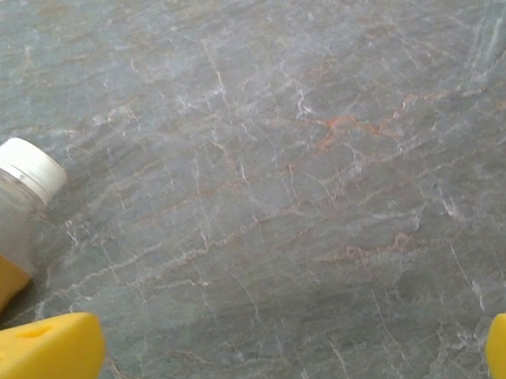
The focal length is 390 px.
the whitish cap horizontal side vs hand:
left
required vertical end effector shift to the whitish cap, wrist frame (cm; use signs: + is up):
+1
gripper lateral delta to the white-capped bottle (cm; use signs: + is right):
-12
